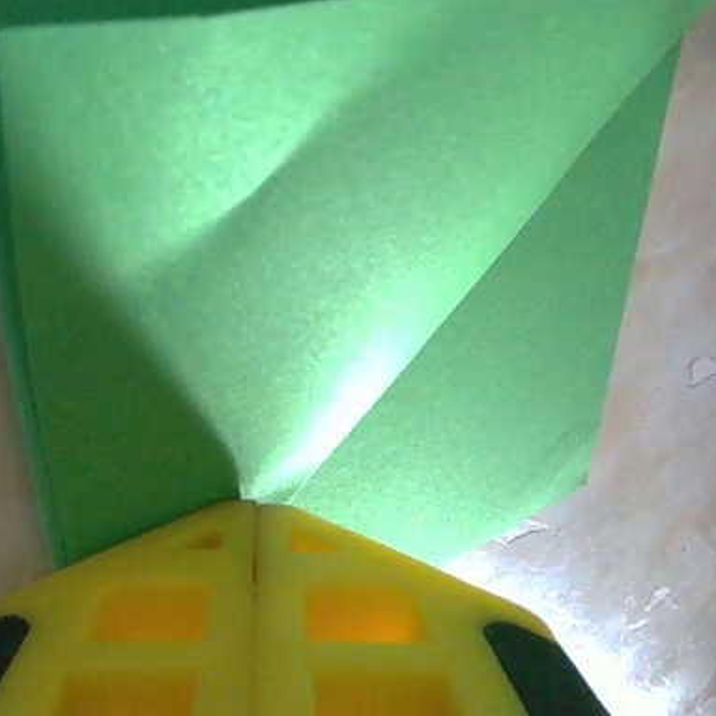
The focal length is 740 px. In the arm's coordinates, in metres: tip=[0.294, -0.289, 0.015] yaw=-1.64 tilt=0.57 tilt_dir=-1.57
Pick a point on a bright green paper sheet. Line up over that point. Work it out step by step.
Bright green paper sheet: pixel (309, 88)
Going straight down, the gripper lands at: (250, 536)
Gap right in the picture ≈ 0.006 m
Gap up in the picture ≈ 0.056 m
Picture right, in the arm's axes = (cos(yaw), sin(yaw)) = (cos(-1.64), sin(-1.64)) = (-0.069, -0.998)
Picture up, in the arm's axes = (-sin(yaw), cos(yaw)) = (0.998, -0.069)
Move = gap right × picture right + gap up × picture up = 0.006 × (-0.069, -0.998) + 0.056 × (0.998, -0.069) = (0.055, -0.010) m
Target = tip + move = (0.294, -0.289) + (0.055, -0.010) = (0.349, -0.299) m
Length of the move = √(0.055² + (-0.010)²) = 0.056 m
Lined up before moving (within 0.02 m)? 0.056 ≥ 0.02, so no
